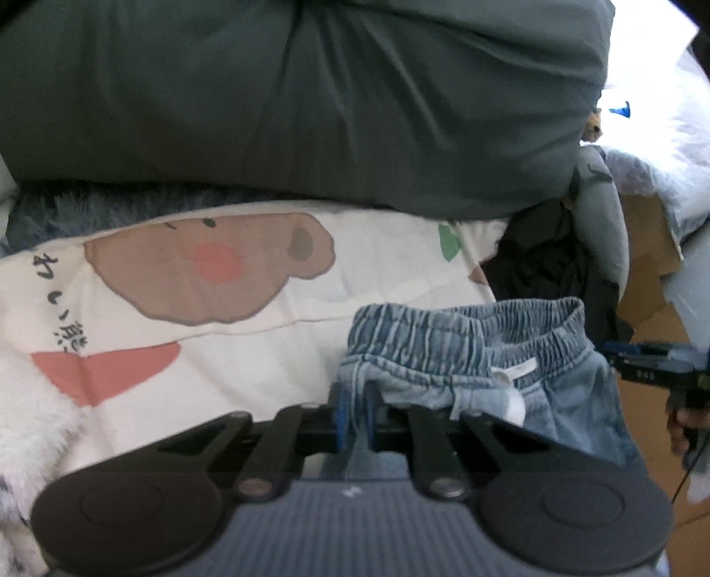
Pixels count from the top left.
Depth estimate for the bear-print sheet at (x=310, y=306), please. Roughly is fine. 24 cm.
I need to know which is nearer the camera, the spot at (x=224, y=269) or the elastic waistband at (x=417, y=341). The elastic waistband at (x=417, y=341).
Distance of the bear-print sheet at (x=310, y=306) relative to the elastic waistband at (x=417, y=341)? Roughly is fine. 11 cm.
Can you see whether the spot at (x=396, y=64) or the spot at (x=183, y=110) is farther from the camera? The spot at (x=396, y=64).
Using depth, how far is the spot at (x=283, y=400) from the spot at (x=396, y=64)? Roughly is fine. 27 cm.
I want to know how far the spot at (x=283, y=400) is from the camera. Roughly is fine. 19 cm.
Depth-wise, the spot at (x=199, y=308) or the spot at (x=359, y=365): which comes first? The spot at (x=359, y=365).
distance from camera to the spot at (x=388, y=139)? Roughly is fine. 27 cm.
